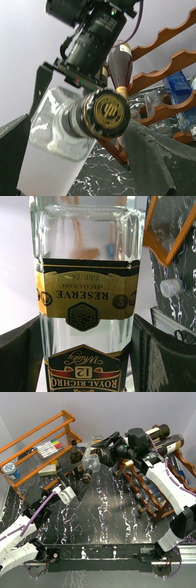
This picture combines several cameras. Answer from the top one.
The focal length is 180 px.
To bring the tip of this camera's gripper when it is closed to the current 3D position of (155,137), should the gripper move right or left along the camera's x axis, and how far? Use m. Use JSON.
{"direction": "right", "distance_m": 0.051}

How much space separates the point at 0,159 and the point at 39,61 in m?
0.712

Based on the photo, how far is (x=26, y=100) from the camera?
0.679m

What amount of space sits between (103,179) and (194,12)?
0.589 m

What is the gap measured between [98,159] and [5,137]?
2.188 feet

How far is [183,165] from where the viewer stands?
6.9 cm

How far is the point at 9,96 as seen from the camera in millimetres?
638

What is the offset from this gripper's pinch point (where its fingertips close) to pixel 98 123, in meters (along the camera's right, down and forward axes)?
(0.020, -0.003, -0.038)

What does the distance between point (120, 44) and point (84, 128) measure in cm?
49.3

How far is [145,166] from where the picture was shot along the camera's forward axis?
0.104 m

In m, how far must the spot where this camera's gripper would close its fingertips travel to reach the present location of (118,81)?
0.317

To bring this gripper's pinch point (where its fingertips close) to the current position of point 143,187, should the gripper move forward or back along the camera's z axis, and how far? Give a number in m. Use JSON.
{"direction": "back", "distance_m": 0.041}

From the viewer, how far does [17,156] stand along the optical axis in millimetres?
115

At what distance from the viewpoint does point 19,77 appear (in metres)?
0.677

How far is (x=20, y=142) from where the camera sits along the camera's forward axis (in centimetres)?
12.1

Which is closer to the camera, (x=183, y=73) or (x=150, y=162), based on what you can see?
(x=150, y=162)

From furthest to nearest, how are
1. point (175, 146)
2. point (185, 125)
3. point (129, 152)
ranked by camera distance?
point (185, 125), point (129, 152), point (175, 146)

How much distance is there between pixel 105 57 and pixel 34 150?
533 millimetres

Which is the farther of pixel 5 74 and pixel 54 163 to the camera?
pixel 54 163

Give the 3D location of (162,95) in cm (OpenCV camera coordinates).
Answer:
(25.8, -1.1, 75.3)

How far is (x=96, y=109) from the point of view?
110 millimetres

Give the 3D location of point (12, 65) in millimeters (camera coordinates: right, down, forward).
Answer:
(-341, -131, 666)

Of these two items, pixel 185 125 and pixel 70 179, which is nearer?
pixel 185 125

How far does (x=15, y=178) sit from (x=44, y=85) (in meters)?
0.145

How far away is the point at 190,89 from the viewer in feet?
1.950

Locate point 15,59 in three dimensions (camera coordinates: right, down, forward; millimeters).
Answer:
(-332, -155, 679)

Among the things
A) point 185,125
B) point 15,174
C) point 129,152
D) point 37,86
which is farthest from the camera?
point 185,125
